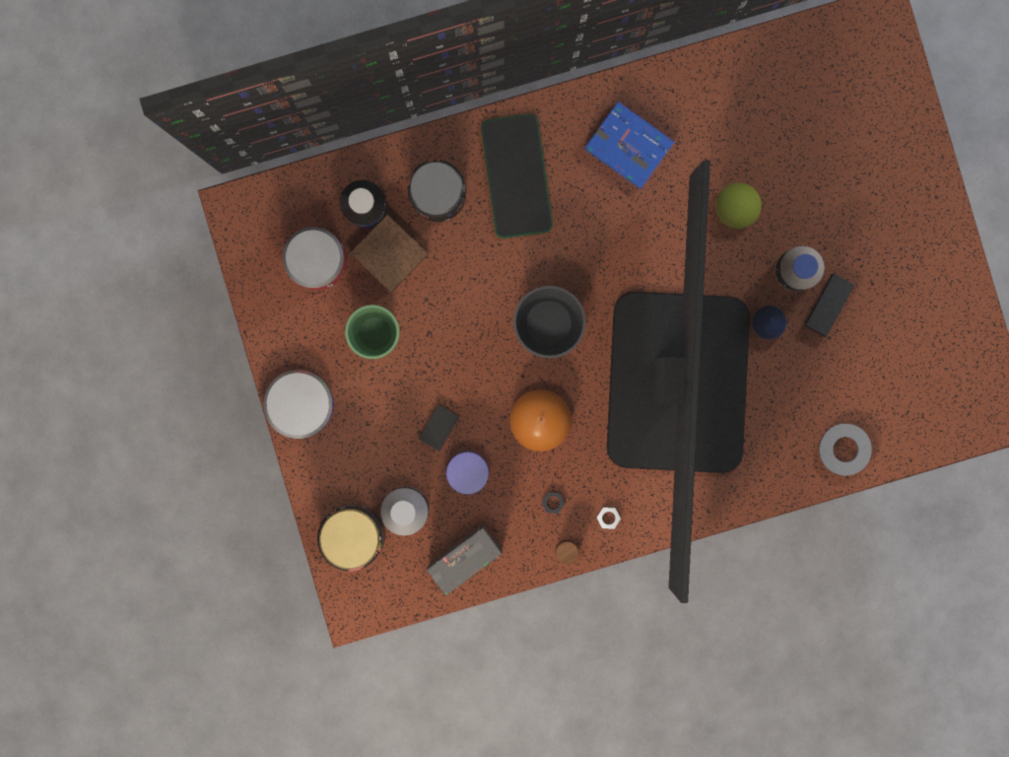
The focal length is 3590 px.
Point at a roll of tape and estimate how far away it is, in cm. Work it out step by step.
Position in the image: (860, 454)
Endpoints: (819, 449), (871, 449)
Size in pixels = 871 - 819 = 52 px
True size ≈ 6.5 cm
Depth = focal length · true size / size in pixels = 3590 · 6.5 / 52 = 448.8 cm
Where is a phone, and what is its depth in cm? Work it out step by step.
Position in the image: (516, 175)
Endpoints: (508, 116), (525, 234)
Size in pixels = √((525 - 508)² + (234 - 116)²) = 119 px
True size ≈ 14.8 cm
Depth = focal length · true size / size in pixels = 3590 · 14.8 / 119 = 446.5 cm
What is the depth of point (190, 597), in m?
5.235
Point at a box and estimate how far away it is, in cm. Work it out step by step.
Position in the image: (389, 253)
Endpoints: (369, 234), (409, 273)
Size in pixels = √((409 - 369)² + (273 - 234)²) = 56 px
True size ≈ 6.9 cm
Depth = focal length · true size / size in pixels = 3590 · 6.9 / 56 = 442.3 cm
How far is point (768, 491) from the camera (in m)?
4.467
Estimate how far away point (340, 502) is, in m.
4.467
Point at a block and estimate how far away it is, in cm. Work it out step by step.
Position in the image: (438, 428)
Endpoints: (429, 445), (448, 411)
Size in pixels = √((448 - 429)² + (445 - 411)²) = 39 px
True size ≈ 4.9 cm
Depth = focal length · true size / size in pixels = 3590 · 4.9 / 39 = 451.1 cm
